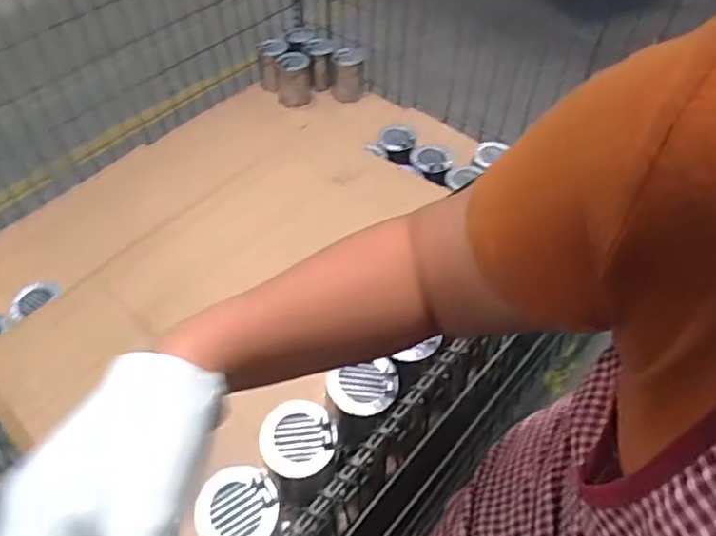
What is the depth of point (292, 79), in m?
1.458
